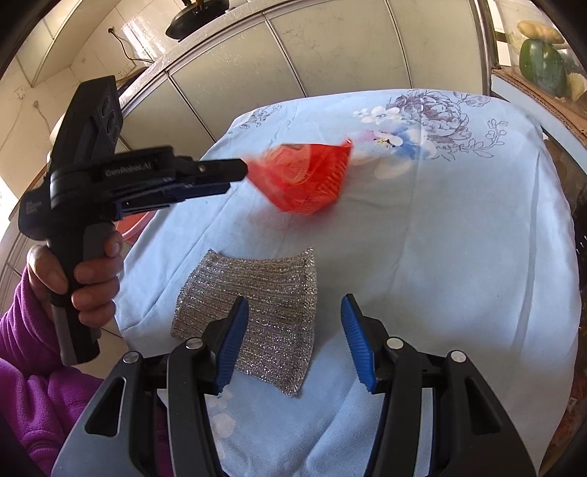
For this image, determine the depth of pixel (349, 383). Around 0.105 m.
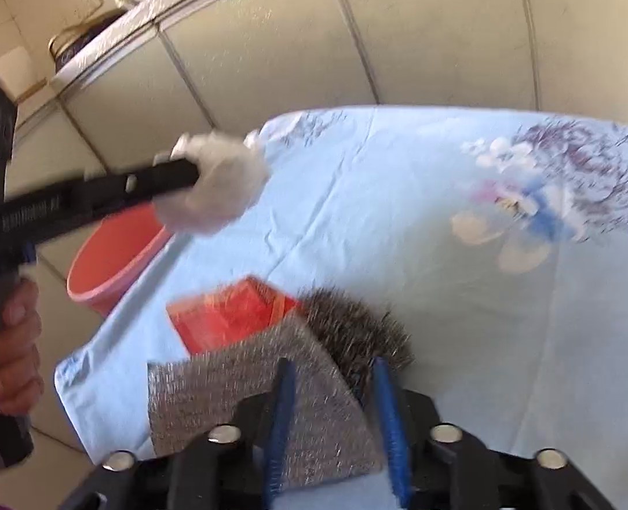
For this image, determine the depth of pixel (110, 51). Around 0.665 m.
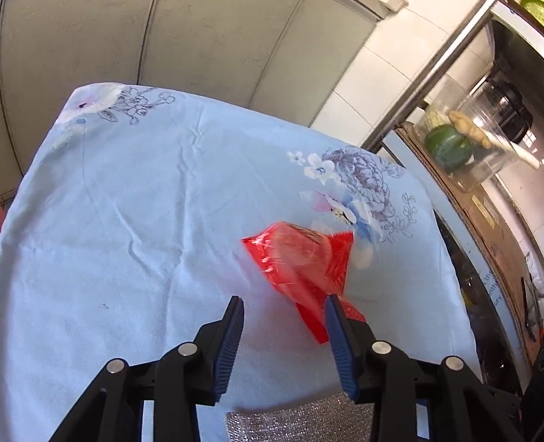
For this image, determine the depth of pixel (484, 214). Around 0.413 m.
